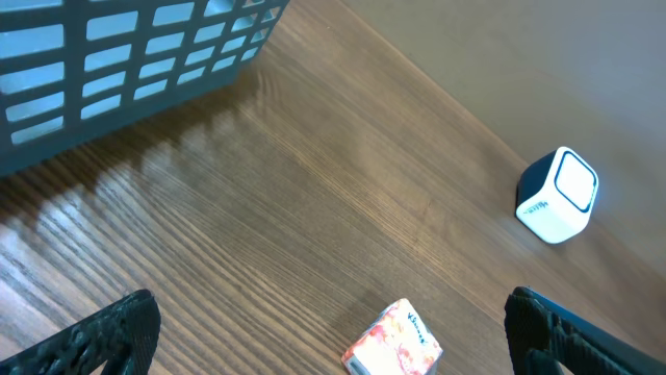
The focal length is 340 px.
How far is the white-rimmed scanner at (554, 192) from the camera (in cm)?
50.0
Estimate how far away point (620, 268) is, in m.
0.606
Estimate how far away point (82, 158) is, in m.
0.245
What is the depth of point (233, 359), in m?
0.227
